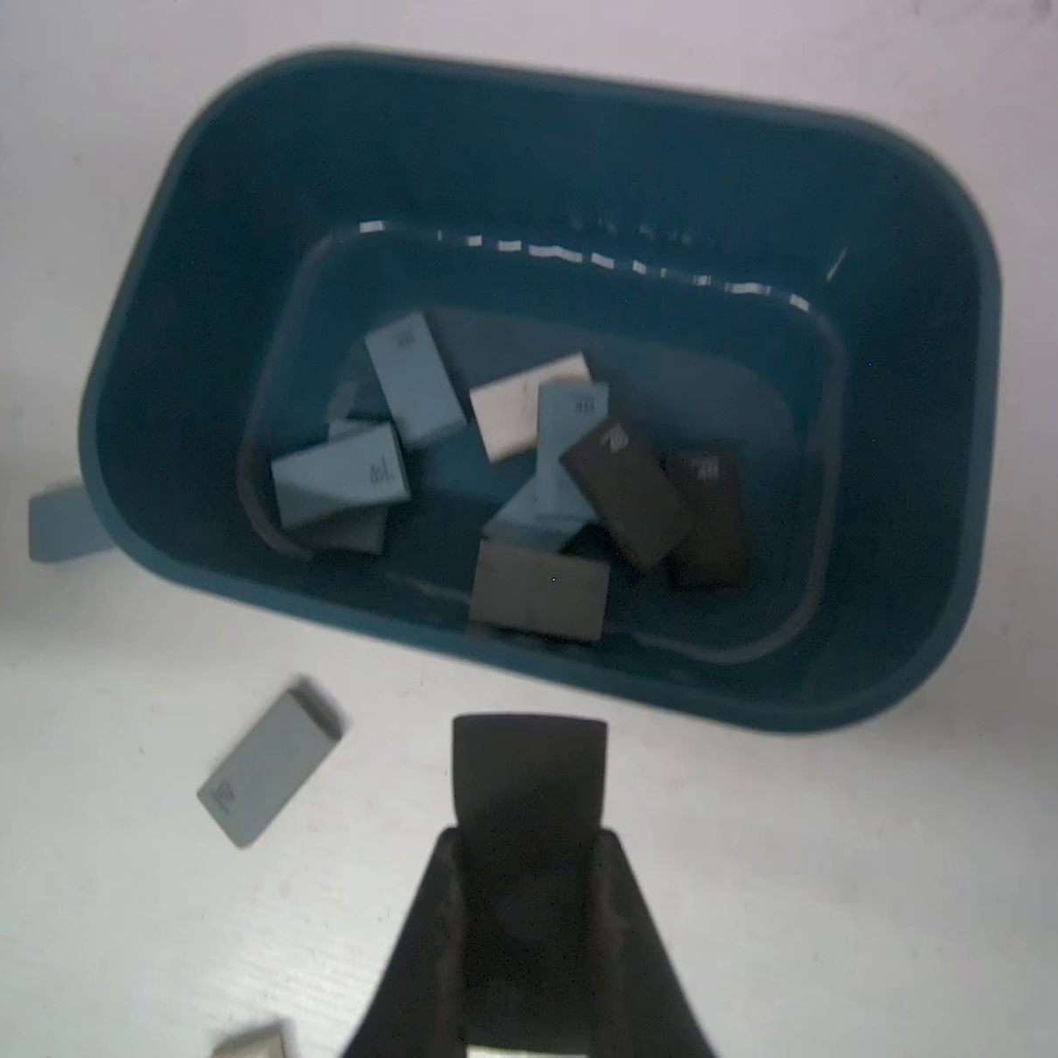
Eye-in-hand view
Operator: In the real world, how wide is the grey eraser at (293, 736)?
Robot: 2.5 cm
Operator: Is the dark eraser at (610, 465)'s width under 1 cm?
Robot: no
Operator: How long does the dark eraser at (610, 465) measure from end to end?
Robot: 4.4 cm
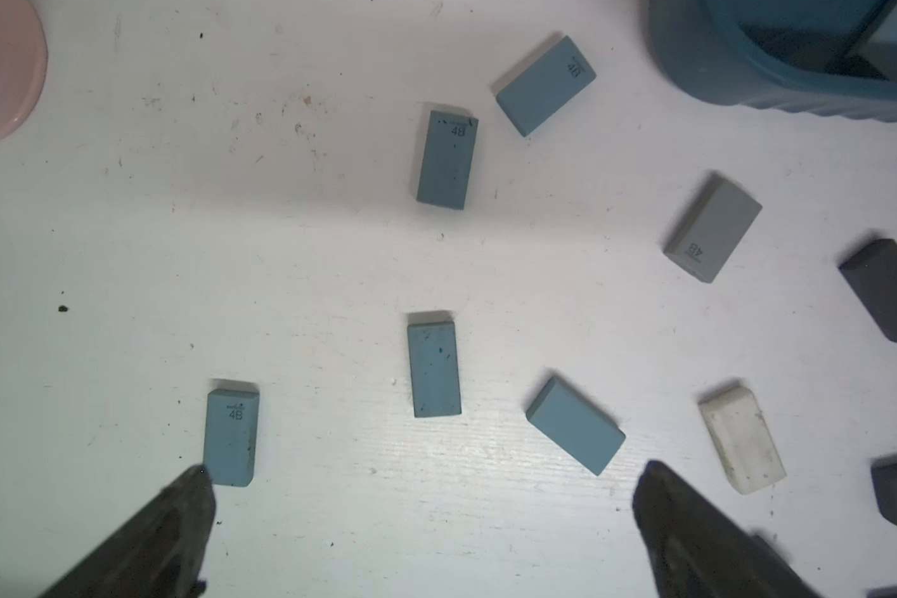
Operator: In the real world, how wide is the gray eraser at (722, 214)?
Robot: 2.7 cm
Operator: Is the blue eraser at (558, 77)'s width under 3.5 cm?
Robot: yes
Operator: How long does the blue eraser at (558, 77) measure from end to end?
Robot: 4.6 cm
